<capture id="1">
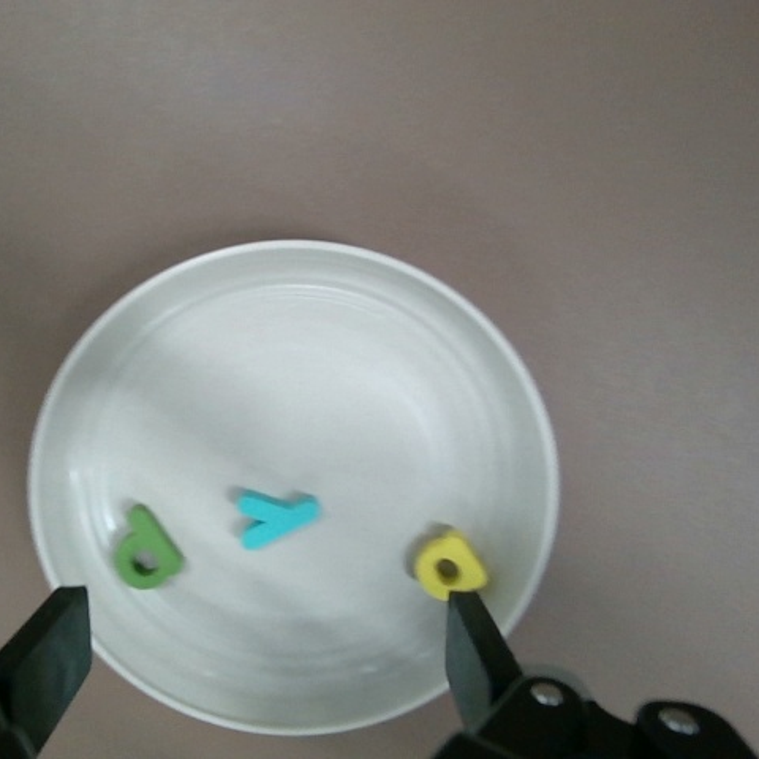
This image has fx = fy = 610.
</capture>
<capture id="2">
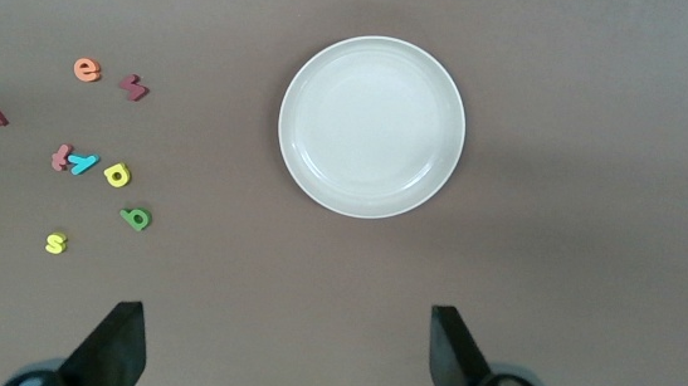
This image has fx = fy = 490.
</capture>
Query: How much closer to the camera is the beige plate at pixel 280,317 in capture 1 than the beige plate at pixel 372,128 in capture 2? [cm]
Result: 30.6 cm
